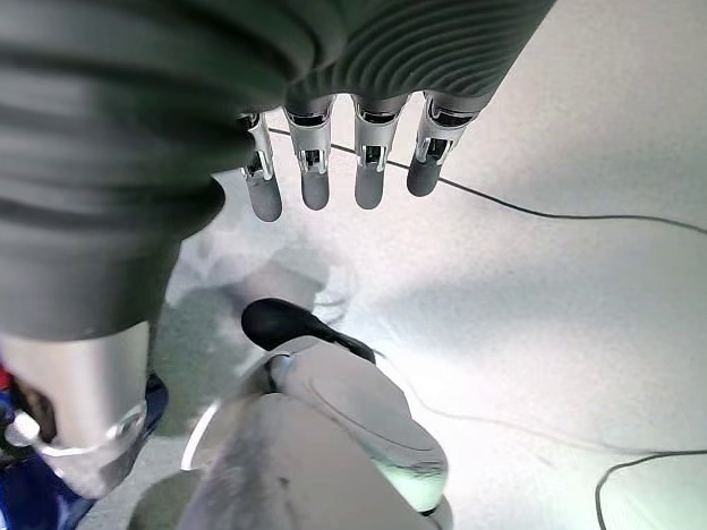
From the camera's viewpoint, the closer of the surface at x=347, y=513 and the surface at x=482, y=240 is the surface at x=347, y=513.
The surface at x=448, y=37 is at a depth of 8 centimetres.
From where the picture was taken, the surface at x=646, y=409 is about 53 centimetres away.
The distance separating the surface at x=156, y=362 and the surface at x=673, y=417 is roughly 75 centimetres.
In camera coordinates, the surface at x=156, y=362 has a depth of 47 centimetres.
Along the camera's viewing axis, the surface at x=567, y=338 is 54 centimetres out.
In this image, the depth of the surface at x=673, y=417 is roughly 54 centimetres.
